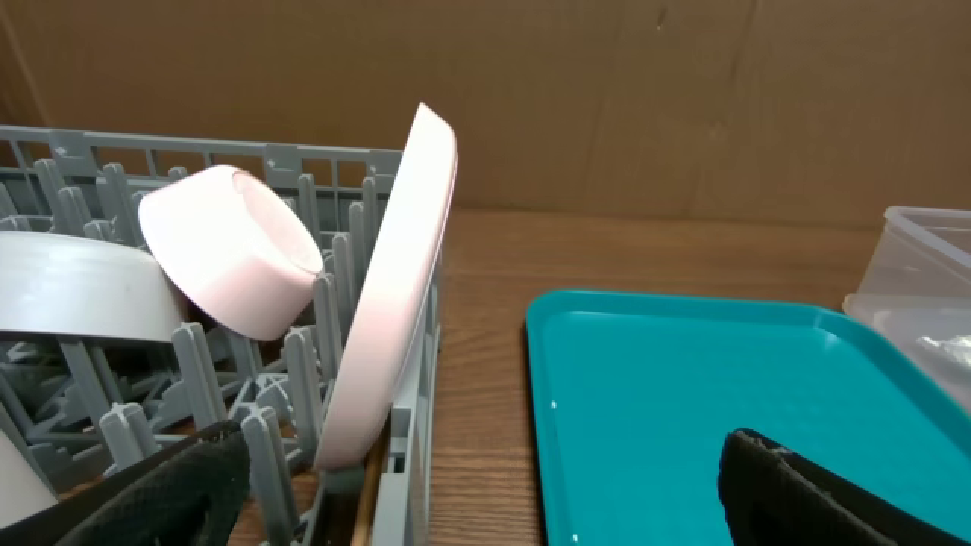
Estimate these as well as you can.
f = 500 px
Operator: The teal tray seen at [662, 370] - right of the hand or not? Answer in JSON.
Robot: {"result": true}
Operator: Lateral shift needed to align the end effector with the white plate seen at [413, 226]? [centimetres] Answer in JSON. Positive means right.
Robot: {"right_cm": -2.6}
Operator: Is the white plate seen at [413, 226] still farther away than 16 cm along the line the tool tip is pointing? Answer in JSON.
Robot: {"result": false}
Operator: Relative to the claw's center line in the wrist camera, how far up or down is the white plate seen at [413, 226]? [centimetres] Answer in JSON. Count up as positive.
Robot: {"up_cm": 1.0}
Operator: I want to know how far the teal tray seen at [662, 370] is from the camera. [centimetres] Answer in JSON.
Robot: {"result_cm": 37.3}
